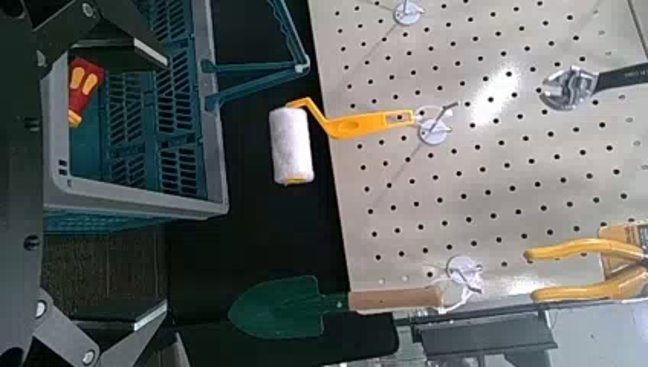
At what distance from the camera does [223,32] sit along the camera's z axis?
520mm

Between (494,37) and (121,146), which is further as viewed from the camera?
(494,37)

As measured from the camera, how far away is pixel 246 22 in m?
0.514

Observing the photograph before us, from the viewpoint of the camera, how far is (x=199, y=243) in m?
0.465

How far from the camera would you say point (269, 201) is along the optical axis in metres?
0.459

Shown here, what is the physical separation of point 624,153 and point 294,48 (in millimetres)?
397

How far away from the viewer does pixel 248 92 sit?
37.2 centimetres

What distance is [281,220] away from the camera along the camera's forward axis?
0.452 metres

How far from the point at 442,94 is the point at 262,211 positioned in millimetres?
288

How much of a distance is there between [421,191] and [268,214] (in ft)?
0.673

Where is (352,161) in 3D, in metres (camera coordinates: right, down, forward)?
(0.035, -0.032, 0.438)

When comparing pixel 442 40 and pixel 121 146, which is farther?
pixel 442 40

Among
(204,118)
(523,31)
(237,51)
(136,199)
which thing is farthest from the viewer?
(237,51)

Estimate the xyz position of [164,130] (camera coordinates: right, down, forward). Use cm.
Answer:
(-18.7, -6.4, 38.2)

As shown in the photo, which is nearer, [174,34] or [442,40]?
[174,34]

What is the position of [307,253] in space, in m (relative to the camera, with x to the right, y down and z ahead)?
(-0.023, 0.090, 0.440)

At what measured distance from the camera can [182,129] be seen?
373 mm

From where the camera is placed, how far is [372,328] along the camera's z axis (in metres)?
0.421

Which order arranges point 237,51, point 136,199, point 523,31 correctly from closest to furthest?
point 136,199 < point 523,31 < point 237,51

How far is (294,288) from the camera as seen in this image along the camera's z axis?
1.106 feet

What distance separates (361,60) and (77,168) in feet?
1.226

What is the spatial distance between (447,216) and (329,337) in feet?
0.711

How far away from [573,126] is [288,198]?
0.368m
